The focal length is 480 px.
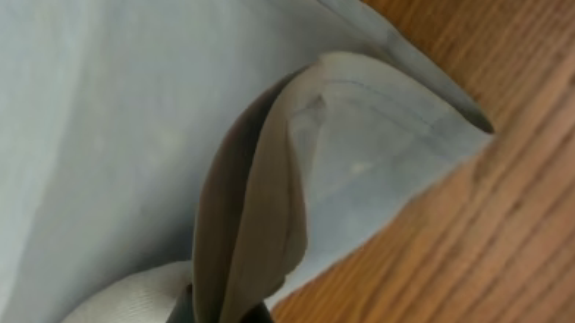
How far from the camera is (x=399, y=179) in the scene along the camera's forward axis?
0.640ft

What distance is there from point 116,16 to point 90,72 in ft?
0.09

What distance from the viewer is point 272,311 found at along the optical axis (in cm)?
23.2

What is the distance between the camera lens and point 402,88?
0.18m

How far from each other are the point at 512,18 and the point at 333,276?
4.88 inches

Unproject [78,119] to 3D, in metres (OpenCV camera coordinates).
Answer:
(-0.091, -0.018, 0.196)

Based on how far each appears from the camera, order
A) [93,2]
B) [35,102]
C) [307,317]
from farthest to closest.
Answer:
[307,317] > [35,102] > [93,2]

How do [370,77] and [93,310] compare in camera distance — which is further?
[93,310]

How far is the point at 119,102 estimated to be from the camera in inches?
7.51

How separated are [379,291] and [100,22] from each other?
0.16m

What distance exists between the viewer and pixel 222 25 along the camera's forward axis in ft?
0.57

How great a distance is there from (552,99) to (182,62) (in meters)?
0.13

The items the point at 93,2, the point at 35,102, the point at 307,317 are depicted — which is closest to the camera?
the point at 93,2

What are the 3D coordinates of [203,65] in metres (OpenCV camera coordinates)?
(-0.033, -0.037, 0.181)

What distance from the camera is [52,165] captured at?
207mm

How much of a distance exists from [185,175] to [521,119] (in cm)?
13.0

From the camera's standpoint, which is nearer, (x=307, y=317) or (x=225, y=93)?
(x=225, y=93)

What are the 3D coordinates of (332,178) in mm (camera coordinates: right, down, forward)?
(17, 6, 196)

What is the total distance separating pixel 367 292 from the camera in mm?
221

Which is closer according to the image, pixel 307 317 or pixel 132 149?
pixel 132 149

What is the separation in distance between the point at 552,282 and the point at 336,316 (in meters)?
0.09

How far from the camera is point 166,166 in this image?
0.20m

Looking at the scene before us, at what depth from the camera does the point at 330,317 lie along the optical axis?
0.23 m
